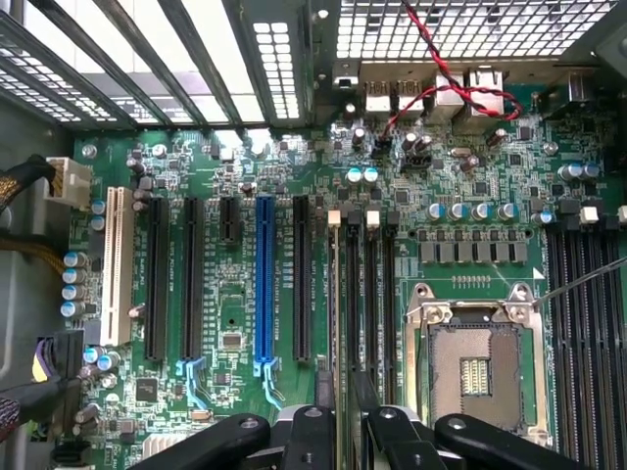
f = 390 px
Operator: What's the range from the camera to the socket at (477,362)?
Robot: Relative to the camera, the socket at (477,362) sits at a depth of 21.2cm.
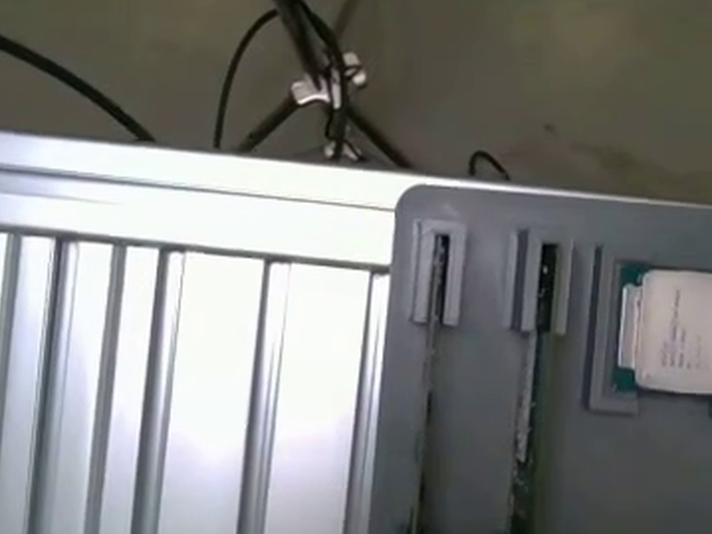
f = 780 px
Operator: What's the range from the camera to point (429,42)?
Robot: Relative to the camera, point (429,42) sits at a depth of 115.4cm.
